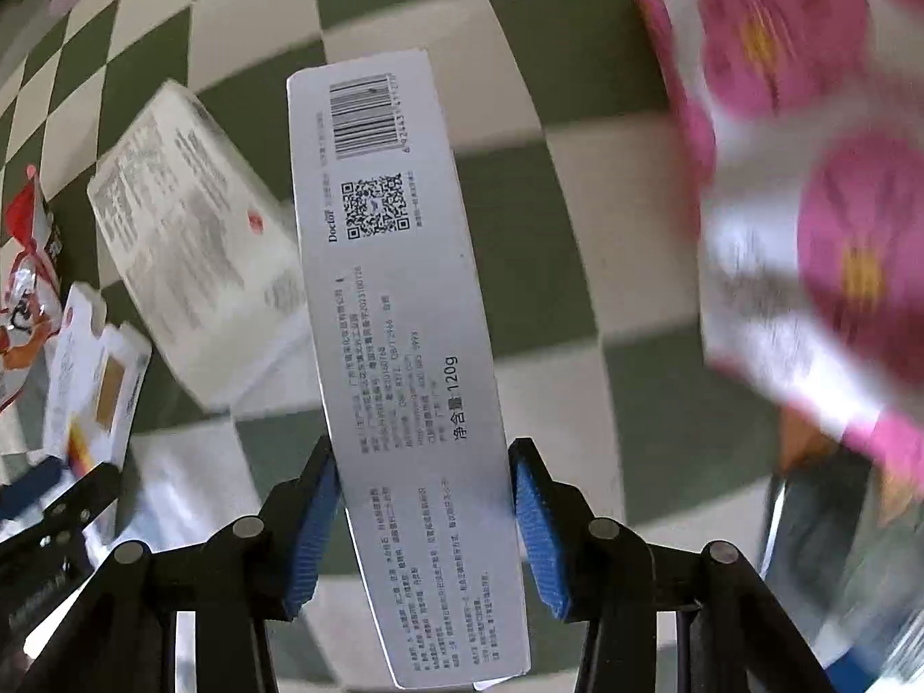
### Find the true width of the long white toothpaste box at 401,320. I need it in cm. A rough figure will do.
4 centimetres.

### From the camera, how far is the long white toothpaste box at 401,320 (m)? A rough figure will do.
0.10 metres.

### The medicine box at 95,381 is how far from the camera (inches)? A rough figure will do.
7 inches.

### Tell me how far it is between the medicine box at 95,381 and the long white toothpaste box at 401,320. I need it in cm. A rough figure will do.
18 centimetres.

